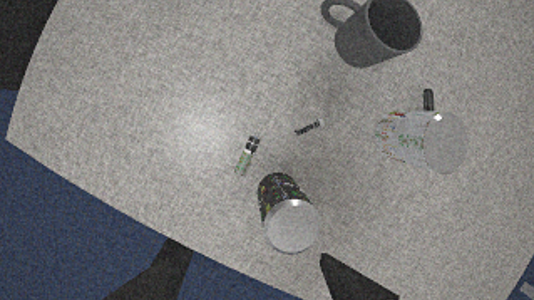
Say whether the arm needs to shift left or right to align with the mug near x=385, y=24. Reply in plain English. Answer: Confirmed: right.
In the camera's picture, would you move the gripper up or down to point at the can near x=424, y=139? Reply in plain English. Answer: Direction: up.
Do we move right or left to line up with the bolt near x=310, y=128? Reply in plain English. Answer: Pretty sure it's right.
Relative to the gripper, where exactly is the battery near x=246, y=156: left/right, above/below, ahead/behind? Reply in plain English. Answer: Should be 5 mm right, 11 mm up and 236 mm forward.
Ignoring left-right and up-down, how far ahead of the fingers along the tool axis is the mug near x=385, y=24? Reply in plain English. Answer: 212 mm along the approach axis.
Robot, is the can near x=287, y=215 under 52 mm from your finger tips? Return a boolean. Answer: false
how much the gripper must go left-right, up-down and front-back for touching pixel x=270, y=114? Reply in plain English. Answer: Looks like 35 mm right, 62 mm up and 251 mm forward.
